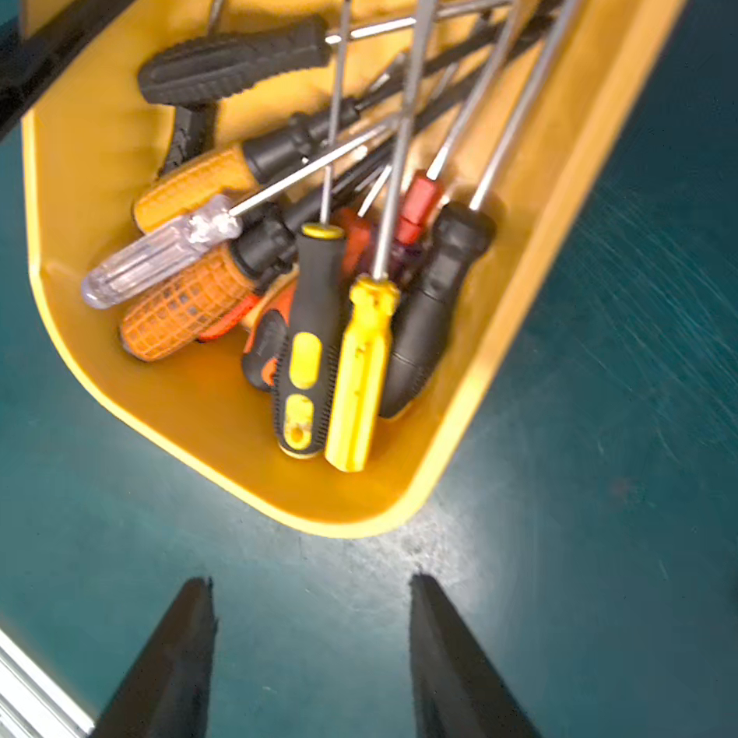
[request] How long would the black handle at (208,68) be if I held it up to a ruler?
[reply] around 7.1 centimetres
